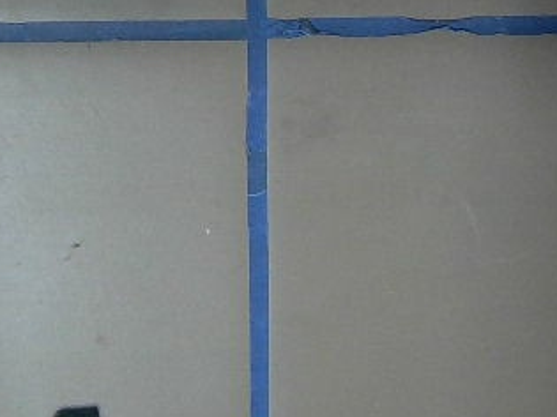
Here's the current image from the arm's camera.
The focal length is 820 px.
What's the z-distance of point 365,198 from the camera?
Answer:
43.3 cm
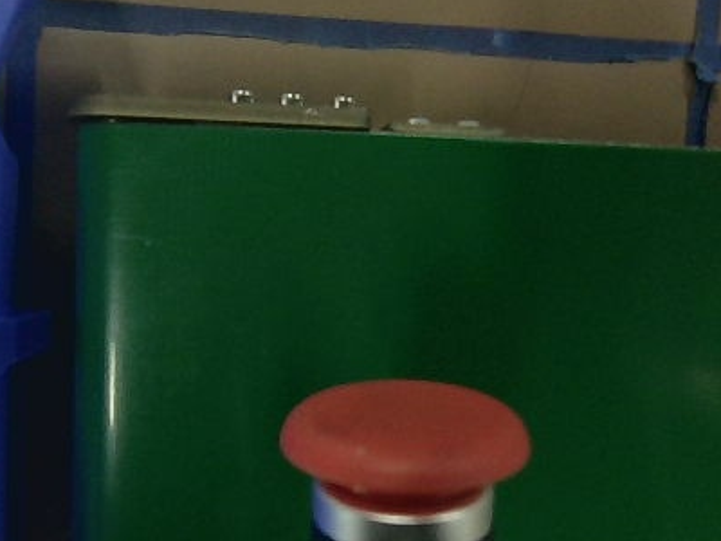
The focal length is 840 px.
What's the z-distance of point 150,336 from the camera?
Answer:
21.8 cm
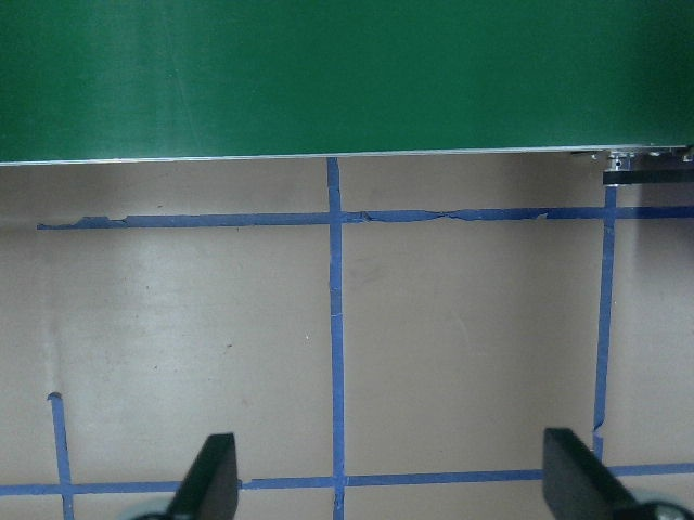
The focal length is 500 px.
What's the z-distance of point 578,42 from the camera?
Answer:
34.8 cm
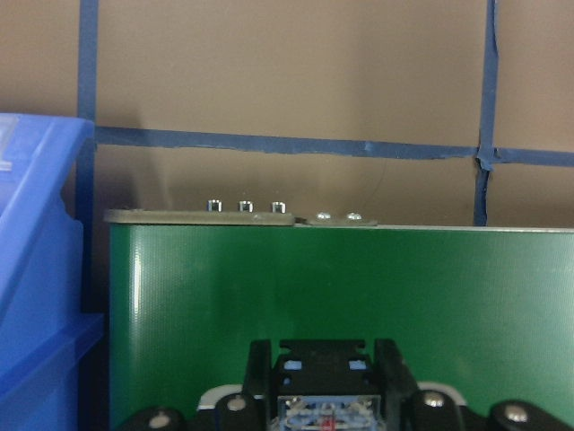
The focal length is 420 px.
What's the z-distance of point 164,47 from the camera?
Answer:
24.2 cm
